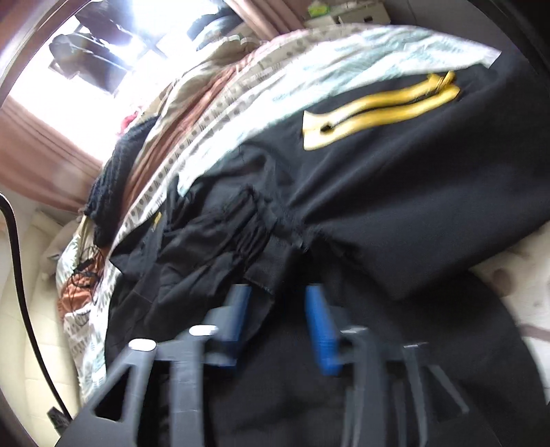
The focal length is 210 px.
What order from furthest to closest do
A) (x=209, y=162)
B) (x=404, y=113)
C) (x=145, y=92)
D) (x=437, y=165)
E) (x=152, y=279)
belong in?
1. (x=145, y=92)
2. (x=209, y=162)
3. (x=152, y=279)
4. (x=404, y=113)
5. (x=437, y=165)

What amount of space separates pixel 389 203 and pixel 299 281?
78 millimetres

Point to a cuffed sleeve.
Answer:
(254, 237)

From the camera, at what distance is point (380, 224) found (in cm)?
10.3

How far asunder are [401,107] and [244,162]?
0.184 metres

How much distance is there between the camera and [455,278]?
75mm

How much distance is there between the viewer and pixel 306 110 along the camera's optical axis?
0.222 meters

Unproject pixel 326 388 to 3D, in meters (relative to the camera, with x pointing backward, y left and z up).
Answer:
(-0.092, -0.027, -0.084)

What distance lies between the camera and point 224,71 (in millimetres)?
572

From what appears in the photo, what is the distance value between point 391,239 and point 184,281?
17.1cm

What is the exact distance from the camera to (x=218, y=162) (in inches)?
11.49

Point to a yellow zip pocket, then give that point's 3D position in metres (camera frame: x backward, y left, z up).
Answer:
(374, 110), at (-0.157, -0.091, 0.117)

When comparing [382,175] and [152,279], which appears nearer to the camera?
[382,175]

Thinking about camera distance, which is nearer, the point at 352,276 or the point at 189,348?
the point at 189,348

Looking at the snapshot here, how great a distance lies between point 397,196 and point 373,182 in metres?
0.019

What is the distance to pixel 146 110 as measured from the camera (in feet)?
3.267

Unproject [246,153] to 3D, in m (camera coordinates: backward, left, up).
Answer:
(-0.246, 0.038, 0.101)

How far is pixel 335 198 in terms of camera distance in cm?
13.5

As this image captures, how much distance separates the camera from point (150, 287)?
24.5 cm
